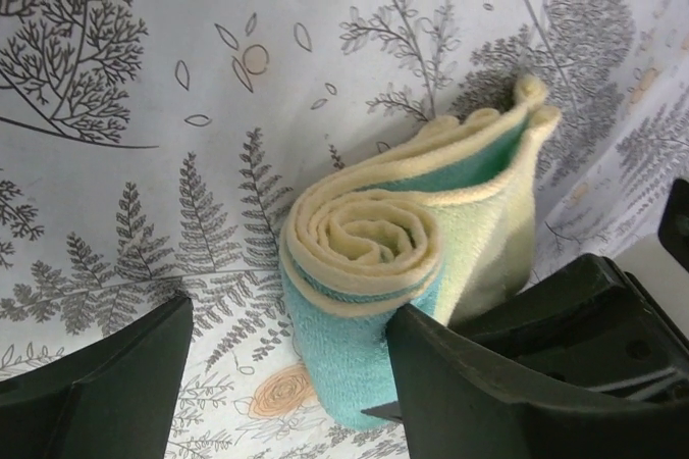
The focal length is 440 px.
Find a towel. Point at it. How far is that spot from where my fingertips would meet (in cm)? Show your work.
Where the fingertips would meet: at (287, 306), depth ≈ 14.9 cm
Towel: at (409, 230), depth ≈ 14.2 cm
Forward = object depth − fingertip depth = 14.2 − 14.9 = -0.7 cm
Right of the fingertips ≈ 3.9 cm
Down from the fingertips ≈ -2.6 cm
Straight-line distance = √(forward² + right² + down²) = √((-0.7)² + 3.9² + (-2.6)²) = 4.7 cm
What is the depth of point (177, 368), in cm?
13.1
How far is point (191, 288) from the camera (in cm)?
14.9
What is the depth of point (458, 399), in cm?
8.3
